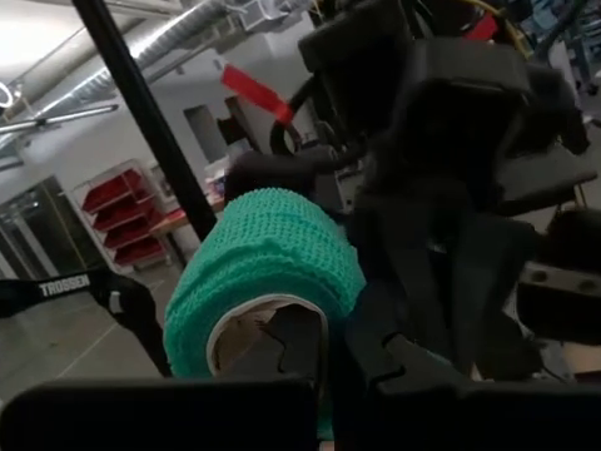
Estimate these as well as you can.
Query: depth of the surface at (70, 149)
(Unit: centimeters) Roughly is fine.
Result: Depth: 495 cm.
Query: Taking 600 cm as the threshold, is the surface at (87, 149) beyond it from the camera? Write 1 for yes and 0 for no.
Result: 0
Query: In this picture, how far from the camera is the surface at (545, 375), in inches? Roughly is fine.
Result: Approximately 25 in.
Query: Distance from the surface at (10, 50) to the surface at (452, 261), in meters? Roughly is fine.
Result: approx 4.78 m
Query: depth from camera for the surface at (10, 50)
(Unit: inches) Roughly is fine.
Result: 144 in.
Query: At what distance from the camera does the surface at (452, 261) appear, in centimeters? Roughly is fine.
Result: The depth is 16 cm.
